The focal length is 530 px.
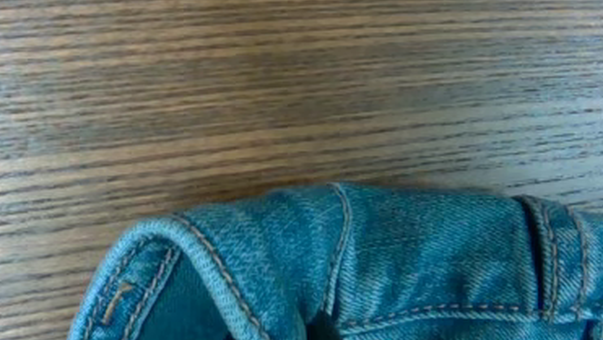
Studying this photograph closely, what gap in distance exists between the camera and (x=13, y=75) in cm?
9.1

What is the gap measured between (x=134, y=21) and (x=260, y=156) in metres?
0.04

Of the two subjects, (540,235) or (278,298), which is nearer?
(278,298)

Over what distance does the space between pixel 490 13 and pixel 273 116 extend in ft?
0.17

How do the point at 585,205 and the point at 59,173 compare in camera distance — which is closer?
the point at 59,173

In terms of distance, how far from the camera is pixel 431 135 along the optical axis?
0.371 feet

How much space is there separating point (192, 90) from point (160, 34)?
0.039 feet

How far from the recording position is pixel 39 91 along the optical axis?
0.09 m

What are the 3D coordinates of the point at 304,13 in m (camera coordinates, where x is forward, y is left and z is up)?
(0.103, -0.001, 0.031)

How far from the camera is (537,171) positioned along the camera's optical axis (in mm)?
121

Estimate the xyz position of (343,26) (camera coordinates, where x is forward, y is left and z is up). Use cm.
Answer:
(10.6, -0.8, 2.9)

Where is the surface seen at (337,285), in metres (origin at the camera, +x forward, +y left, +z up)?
(0.100, -0.007, -0.022)

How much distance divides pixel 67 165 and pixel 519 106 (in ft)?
0.31

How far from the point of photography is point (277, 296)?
8.6cm

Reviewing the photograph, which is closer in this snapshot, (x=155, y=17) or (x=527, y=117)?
(x=155, y=17)

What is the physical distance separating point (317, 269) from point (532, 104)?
0.06m

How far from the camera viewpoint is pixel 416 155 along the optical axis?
0.370ft

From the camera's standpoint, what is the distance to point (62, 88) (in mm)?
93

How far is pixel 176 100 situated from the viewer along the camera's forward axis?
0.10 m

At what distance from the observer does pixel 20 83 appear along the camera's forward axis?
0.09 m

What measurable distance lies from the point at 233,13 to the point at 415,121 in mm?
44
